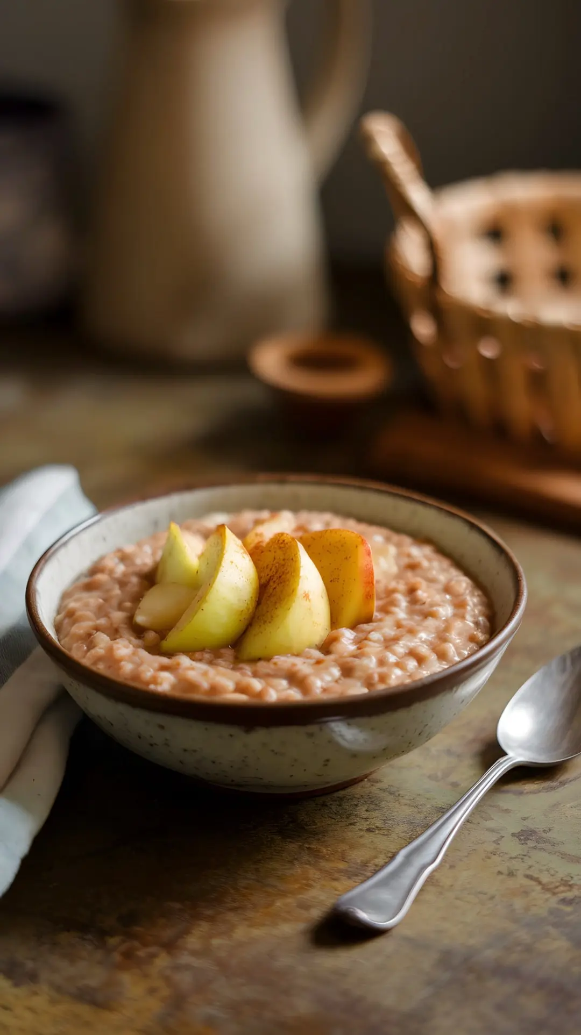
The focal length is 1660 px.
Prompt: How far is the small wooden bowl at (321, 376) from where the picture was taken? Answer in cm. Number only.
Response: 86.5

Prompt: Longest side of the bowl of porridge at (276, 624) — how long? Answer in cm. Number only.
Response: 15.6

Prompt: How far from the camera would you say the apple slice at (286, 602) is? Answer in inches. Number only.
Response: 20.6

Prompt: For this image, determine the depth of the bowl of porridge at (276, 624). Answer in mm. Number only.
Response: 523

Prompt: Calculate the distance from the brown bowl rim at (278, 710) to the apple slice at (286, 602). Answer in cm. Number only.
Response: 5.1

